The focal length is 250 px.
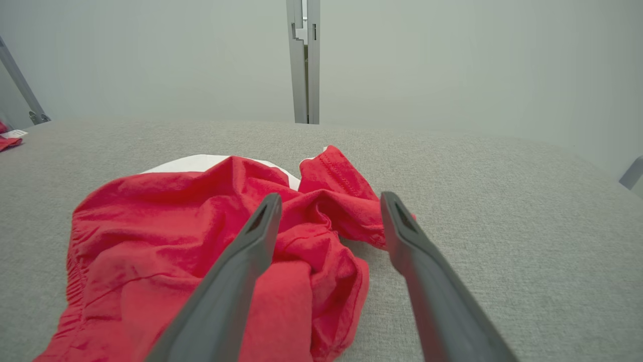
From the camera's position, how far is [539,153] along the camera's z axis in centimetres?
36.6

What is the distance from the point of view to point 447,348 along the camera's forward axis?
55mm

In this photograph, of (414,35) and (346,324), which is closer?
(346,324)

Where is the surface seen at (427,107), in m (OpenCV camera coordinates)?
(0.284, -0.200, 0.671)

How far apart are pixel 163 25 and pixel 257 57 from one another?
0.873 feet

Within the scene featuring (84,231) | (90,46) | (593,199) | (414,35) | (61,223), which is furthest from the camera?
(90,46)

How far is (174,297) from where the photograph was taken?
0.14 m

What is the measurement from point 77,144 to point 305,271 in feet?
1.45

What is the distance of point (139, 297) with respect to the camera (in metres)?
0.14

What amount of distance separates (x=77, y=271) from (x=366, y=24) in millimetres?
662

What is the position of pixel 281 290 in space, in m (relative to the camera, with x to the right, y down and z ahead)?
(-0.021, 0.056, 0.127)

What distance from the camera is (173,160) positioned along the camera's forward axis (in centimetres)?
31.5

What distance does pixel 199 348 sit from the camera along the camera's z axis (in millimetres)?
53

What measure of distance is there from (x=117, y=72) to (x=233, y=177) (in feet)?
2.83

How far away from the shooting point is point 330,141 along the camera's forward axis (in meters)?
0.37

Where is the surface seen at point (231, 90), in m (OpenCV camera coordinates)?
(-0.265, -0.267, 0.722)

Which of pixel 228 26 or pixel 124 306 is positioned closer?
pixel 124 306

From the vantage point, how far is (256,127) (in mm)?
414

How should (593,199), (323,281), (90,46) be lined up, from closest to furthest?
(323,281) < (593,199) < (90,46)

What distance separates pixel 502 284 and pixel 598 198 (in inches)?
8.45

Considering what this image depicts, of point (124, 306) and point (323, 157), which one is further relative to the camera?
point (323, 157)

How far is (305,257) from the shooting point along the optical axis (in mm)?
148

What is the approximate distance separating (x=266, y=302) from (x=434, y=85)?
0.68 m
